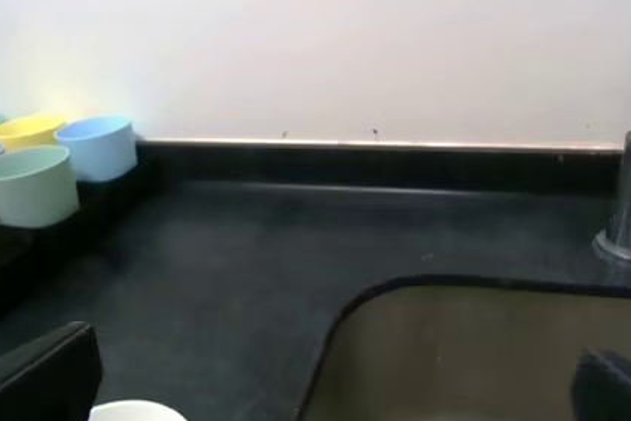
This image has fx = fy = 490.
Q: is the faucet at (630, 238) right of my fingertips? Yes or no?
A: yes
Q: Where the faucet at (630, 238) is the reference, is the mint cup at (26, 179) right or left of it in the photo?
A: left
